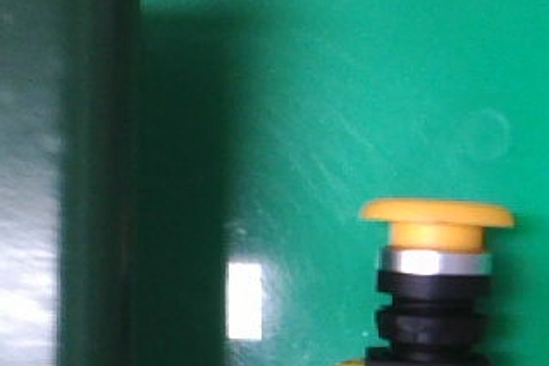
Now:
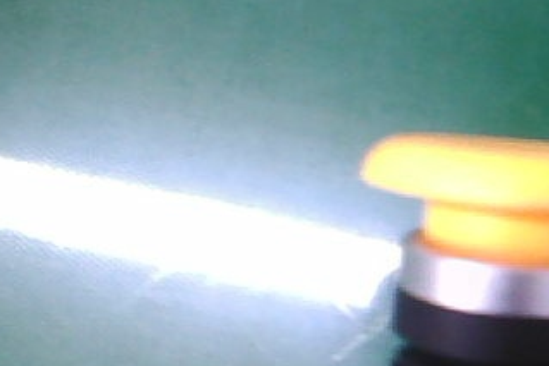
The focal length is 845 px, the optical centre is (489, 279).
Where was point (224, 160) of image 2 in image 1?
out of view
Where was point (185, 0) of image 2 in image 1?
out of view
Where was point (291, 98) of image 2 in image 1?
out of view
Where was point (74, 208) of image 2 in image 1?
out of view
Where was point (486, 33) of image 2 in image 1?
out of view
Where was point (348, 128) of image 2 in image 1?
out of view
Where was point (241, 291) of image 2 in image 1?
out of view
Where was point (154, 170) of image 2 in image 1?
out of view
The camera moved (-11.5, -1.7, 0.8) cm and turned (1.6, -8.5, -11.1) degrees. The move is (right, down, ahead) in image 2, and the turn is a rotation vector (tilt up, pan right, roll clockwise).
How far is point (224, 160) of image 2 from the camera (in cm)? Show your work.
Same point in image 1: out of view, so can't triangulate
Depth by eye ≈ 15.8 cm
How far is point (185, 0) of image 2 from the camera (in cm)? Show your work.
Same point in image 1: out of view, so can't triangulate
Depth by eye ≈ 15.9 cm
